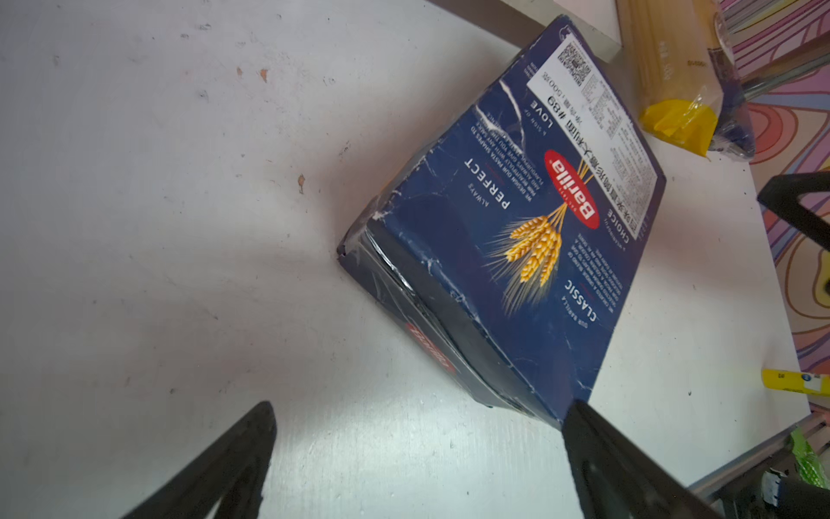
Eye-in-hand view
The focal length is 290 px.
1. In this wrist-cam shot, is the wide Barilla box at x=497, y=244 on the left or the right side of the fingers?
right
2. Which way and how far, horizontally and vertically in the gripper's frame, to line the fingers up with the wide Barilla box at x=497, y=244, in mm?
37 mm right, then 32 mm up
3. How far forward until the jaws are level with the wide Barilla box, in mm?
59 mm
